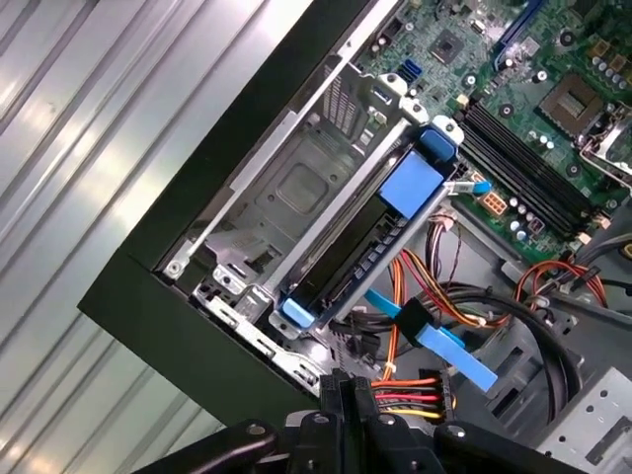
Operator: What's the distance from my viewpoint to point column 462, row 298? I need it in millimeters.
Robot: Approximately 292 millimeters
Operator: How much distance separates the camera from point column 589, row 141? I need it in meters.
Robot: Approximately 0.315 meters
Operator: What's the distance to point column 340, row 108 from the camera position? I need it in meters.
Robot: Approximately 0.262 meters
